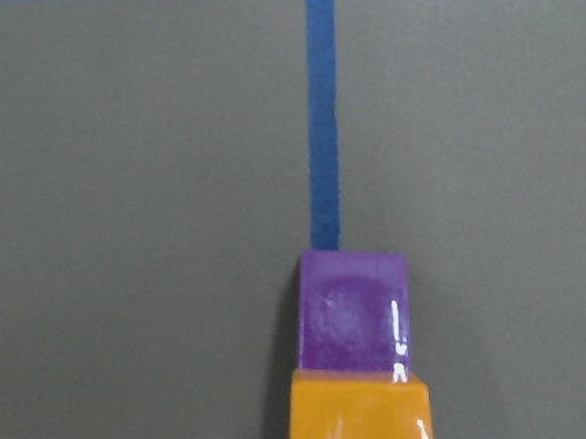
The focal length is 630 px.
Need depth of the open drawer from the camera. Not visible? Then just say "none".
none
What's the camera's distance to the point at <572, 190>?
8.3 inches
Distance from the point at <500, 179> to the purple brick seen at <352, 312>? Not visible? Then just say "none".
2.9 inches
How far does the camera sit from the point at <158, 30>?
8.5 inches
